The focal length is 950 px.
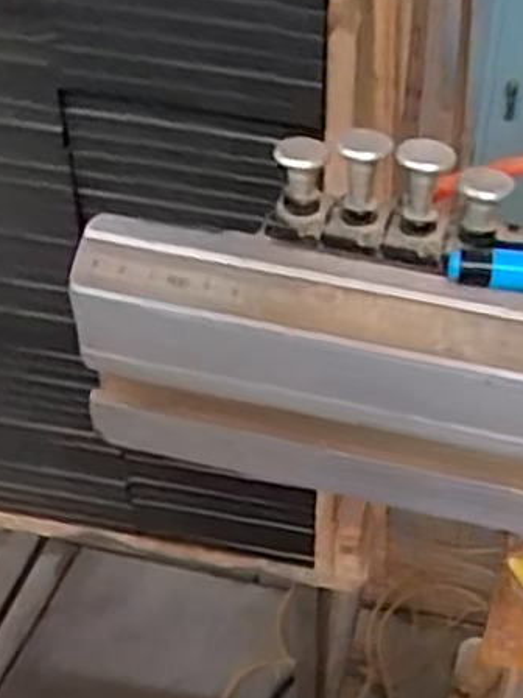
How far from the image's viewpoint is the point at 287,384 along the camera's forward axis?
335mm

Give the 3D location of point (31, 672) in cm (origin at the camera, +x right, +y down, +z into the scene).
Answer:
(-40.1, 56.4, 166.0)

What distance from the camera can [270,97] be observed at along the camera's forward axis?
670 mm

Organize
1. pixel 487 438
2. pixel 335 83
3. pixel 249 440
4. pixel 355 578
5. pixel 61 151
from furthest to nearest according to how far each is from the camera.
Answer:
pixel 355 578, pixel 61 151, pixel 335 83, pixel 249 440, pixel 487 438

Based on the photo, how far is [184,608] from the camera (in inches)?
73.33

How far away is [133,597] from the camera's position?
1890 mm

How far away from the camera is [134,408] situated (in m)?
0.366

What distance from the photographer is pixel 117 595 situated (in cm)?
189.7

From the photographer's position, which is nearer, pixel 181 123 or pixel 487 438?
pixel 487 438

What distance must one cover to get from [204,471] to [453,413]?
23.44 inches

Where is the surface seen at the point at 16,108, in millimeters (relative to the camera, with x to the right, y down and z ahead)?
(-172, -168, 740)

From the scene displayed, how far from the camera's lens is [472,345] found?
0.308 m

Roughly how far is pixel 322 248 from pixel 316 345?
0.131 feet

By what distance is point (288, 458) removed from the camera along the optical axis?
0.353m

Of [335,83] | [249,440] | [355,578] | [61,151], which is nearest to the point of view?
[249,440]

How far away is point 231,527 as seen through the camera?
951mm

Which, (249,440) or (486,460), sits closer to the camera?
(486,460)

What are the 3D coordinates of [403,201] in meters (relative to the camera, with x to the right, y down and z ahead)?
(0.049, -0.050, 0.332)

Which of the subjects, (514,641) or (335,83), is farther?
(335,83)

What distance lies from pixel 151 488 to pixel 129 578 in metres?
1.049

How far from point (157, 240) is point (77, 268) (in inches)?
1.20

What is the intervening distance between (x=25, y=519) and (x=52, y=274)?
0.336m

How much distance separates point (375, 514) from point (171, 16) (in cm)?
50.6
